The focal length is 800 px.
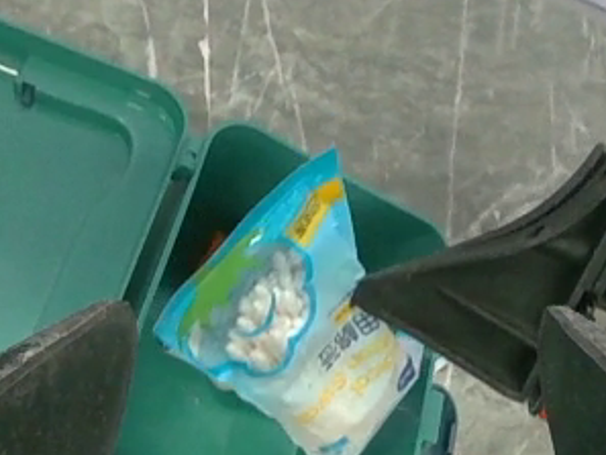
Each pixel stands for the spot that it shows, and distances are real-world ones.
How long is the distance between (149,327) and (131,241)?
119 millimetres

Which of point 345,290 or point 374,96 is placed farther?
point 374,96

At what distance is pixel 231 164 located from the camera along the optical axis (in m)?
0.44

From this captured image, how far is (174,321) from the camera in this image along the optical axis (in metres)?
0.28

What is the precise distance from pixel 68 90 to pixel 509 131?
429mm

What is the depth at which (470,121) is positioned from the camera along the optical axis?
2.245ft

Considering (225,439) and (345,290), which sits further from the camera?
(225,439)

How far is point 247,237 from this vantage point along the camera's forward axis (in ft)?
0.93

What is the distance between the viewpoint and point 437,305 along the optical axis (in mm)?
313

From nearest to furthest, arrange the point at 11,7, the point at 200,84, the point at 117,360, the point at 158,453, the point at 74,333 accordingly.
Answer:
the point at 74,333
the point at 117,360
the point at 158,453
the point at 11,7
the point at 200,84

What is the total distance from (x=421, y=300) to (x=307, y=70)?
13.08 inches

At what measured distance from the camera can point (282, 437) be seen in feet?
1.62

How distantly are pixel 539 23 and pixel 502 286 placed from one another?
55.8 cm

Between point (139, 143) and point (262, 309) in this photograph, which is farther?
point (139, 143)

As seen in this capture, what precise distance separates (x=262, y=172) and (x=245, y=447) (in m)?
0.17

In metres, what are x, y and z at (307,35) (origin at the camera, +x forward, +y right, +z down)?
(0.621, 0.004, -0.149)

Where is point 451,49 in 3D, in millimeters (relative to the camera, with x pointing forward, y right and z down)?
(704, 133, -158)

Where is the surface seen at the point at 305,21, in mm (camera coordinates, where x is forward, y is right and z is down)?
(625, 2, -161)

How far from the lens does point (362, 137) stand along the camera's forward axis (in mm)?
614

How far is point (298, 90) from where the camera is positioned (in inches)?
23.58

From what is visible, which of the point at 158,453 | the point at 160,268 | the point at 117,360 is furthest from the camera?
the point at 158,453

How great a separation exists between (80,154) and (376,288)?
0.17 m

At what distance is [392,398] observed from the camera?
35.5 cm
